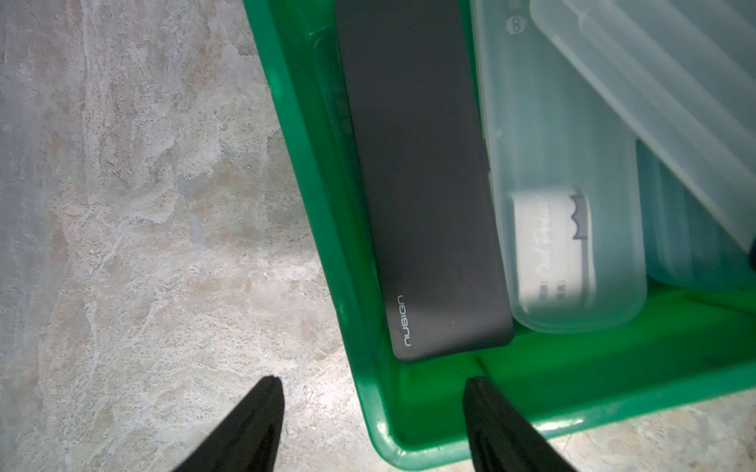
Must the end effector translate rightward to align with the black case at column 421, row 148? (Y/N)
Y.
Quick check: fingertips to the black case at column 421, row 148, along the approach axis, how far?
About 9.1 cm.
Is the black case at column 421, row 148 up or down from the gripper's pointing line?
Up.
